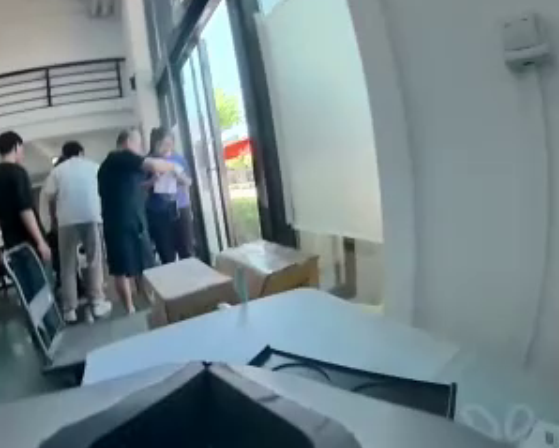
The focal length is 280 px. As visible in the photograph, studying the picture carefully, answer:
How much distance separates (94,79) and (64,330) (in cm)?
421.9

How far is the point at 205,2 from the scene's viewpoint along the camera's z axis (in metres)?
1.822

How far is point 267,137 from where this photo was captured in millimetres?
1593

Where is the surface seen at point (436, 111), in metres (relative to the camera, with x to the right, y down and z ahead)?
(0.346, -0.238, 0.582)

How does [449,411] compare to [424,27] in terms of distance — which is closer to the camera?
[449,411]

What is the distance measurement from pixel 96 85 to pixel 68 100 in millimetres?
544

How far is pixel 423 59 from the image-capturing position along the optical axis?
0.568 m

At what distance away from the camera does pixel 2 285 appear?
2.872 meters

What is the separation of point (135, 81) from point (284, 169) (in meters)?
3.164

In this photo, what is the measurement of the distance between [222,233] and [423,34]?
2.134 meters

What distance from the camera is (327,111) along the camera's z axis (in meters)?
1.289

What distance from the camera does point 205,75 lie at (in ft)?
7.308

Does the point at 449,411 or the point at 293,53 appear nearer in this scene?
the point at 449,411

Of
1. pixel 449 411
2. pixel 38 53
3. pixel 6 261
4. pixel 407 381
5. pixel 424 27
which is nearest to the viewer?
pixel 449 411

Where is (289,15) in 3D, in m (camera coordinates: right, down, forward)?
(0.099, -1.066, 1.296)

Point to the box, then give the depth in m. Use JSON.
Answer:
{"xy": [353, 379], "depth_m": 0.316}

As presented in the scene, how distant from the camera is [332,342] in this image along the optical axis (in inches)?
20.89

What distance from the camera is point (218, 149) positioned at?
2315mm
